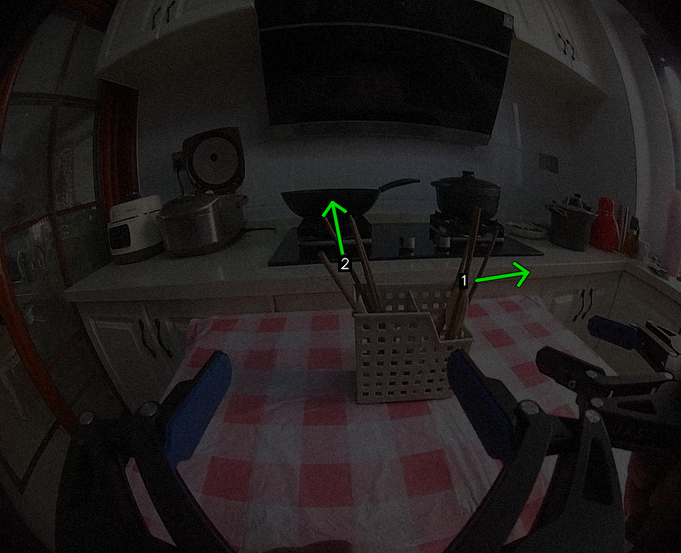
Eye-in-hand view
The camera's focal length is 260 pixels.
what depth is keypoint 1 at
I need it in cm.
It's 55.9 cm away.

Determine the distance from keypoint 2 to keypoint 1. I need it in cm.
Straight line: 55.9 cm.

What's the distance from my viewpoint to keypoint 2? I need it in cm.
Maybe 69.2 cm.

